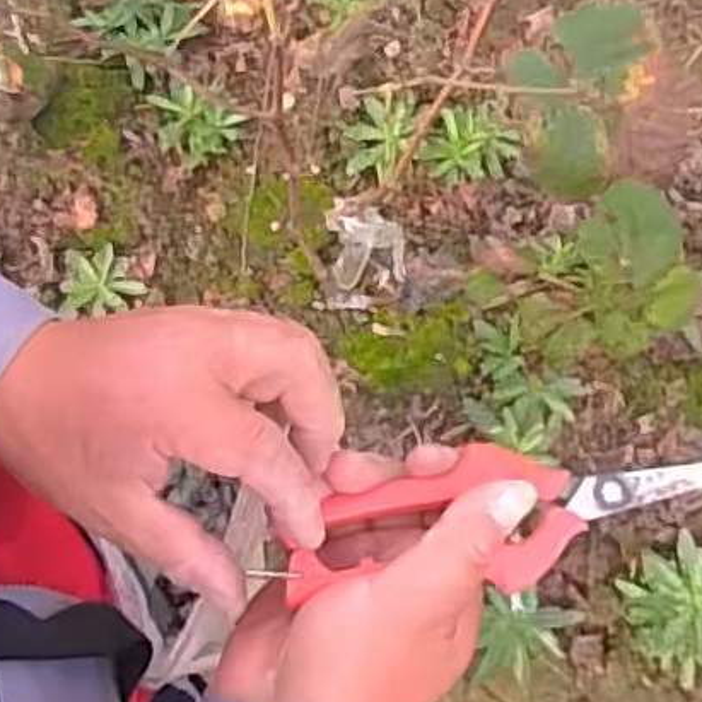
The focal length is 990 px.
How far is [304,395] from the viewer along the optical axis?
364 millimetres

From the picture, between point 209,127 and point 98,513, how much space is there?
3.945 feet

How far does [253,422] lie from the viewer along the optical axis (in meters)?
0.352

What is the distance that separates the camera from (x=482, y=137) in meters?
1.516

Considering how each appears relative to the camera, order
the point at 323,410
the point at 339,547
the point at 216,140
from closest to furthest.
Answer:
the point at 323,410 < the point at 339,547 < the point at 216,140

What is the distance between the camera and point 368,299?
137.1cm

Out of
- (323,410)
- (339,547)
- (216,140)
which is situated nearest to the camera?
(323,410)

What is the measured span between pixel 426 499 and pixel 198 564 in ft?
0.300

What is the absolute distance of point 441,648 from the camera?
366mm

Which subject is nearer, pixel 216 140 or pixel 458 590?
pixel 458 590

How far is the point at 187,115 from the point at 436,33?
1.447 feet

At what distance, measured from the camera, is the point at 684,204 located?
1.552 metres

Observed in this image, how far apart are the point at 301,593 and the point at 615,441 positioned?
1149mm

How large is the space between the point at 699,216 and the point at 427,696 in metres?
1.320

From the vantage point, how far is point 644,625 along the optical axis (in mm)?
1391

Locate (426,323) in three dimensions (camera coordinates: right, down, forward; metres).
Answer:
(0.107, -0.045, 1.467)

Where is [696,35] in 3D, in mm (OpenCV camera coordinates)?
(568, -528, 1625)

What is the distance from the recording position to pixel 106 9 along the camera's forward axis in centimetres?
150.9

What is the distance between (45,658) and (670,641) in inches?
44.68

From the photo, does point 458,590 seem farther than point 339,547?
No

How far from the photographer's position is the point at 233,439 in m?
0.351

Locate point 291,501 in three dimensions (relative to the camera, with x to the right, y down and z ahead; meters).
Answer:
(-0.022, 0.052, 0.356)
